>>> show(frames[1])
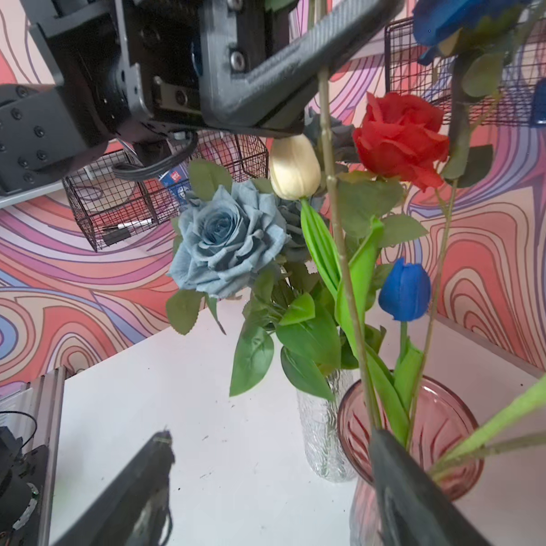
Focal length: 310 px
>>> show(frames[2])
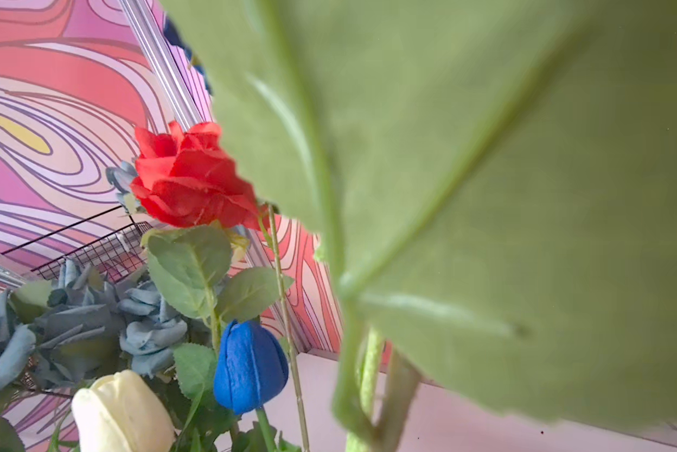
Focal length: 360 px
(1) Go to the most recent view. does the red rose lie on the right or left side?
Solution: Left
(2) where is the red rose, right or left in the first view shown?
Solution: Right
